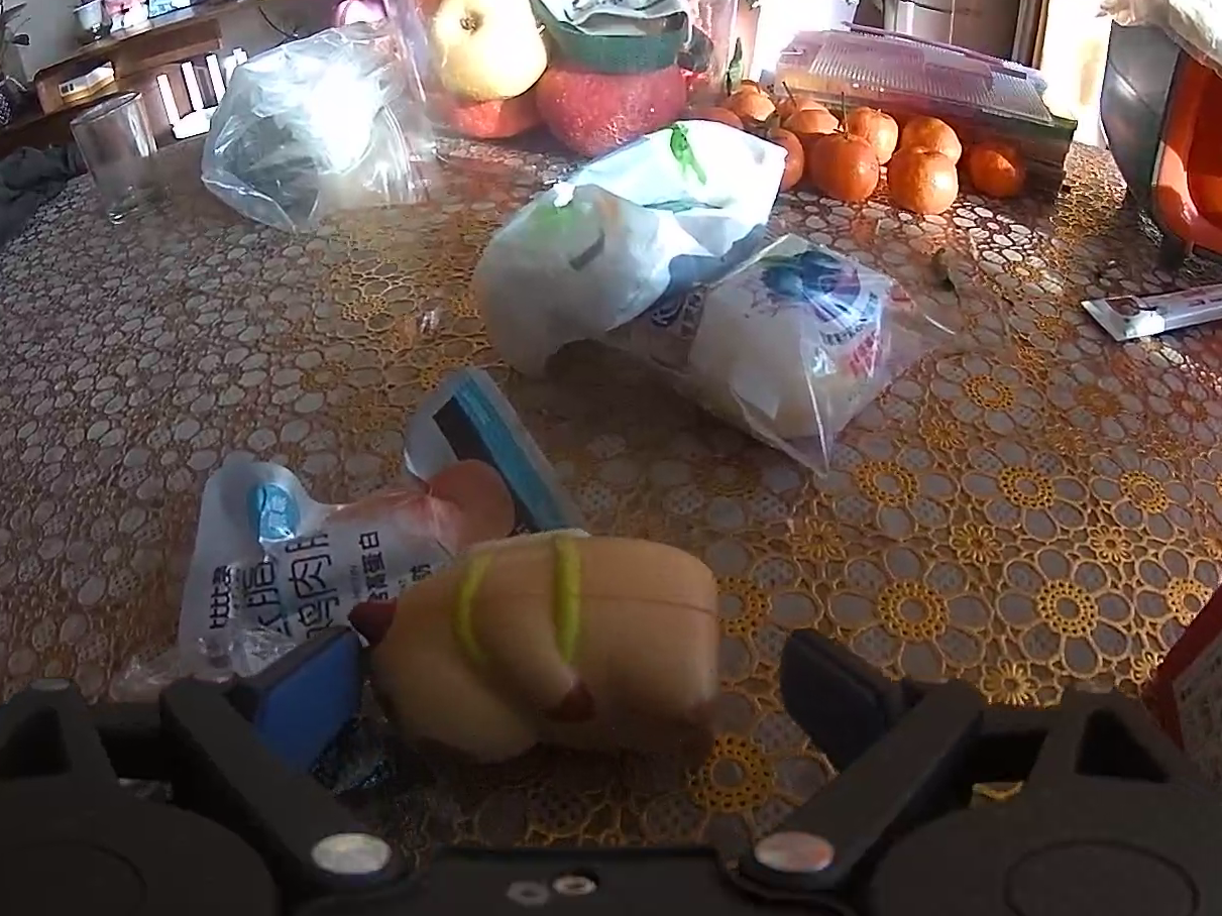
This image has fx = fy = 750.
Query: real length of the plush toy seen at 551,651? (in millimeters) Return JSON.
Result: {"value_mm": 61}
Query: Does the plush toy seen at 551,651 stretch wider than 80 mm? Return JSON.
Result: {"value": false}
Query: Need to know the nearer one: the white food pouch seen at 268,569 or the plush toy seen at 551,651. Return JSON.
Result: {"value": "plush toy"}
